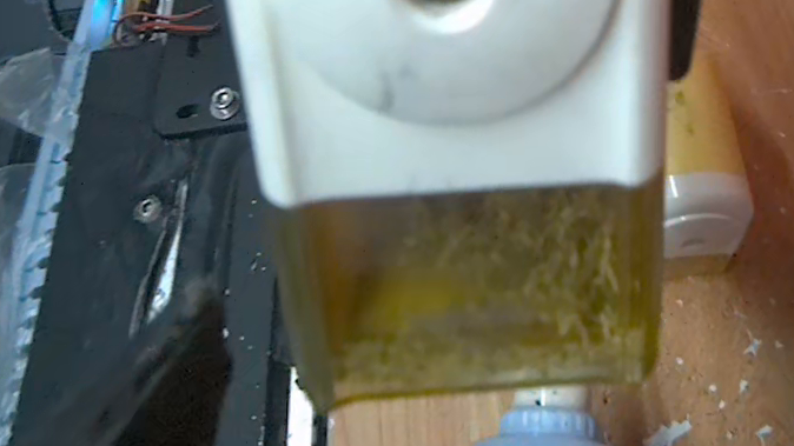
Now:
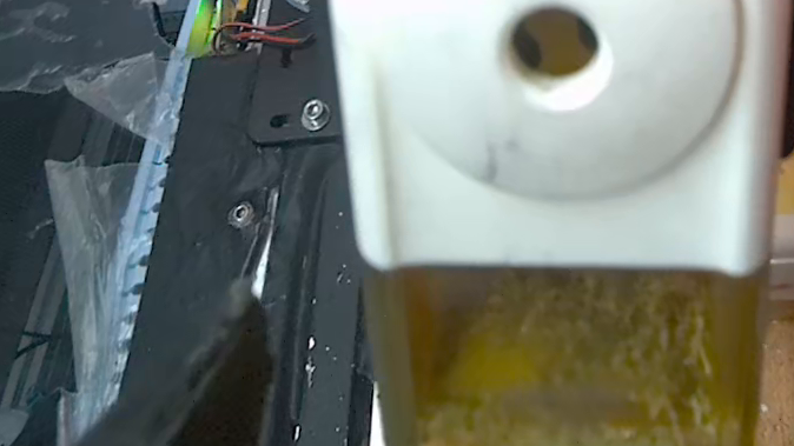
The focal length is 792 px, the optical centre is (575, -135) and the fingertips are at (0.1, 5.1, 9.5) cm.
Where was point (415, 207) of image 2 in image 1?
[314, 142]
